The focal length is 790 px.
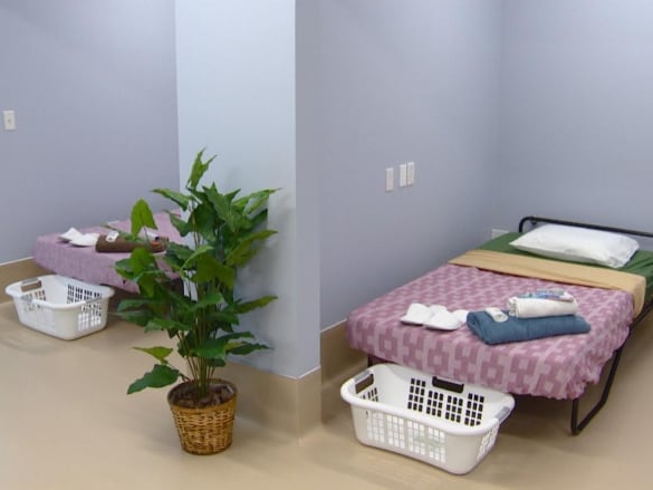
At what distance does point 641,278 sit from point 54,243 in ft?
10.8

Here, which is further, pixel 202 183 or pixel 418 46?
pixel 418 46

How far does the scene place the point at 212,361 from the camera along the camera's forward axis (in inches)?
121

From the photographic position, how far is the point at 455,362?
3.17m

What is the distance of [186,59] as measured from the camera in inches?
129

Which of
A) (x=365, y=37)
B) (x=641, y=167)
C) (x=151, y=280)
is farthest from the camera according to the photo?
(x=641, y=167)

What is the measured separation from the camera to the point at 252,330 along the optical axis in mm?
3310

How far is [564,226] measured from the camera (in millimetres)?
4780

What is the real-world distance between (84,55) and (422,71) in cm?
229

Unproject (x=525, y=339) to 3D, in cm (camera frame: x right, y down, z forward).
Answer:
(80, 38, 319)

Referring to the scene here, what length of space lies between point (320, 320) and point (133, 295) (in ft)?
5.28

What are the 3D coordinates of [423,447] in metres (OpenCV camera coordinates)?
(0.37, 0.77, 3.01)

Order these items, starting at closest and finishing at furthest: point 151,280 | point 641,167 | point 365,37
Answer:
point 151,280, point 365,37, point 641,167

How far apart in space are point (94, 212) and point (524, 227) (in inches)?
112

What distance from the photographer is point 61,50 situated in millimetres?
5006

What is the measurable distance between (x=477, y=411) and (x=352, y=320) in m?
0.66

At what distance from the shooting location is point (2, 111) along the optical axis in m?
4.76

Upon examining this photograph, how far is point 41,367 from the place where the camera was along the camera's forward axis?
399 cm

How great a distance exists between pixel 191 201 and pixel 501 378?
1395 mm

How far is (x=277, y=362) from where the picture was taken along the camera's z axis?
326cm

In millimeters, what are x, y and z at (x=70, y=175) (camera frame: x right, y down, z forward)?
(-1657, -448, 5154)

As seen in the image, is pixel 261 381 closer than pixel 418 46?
Yes
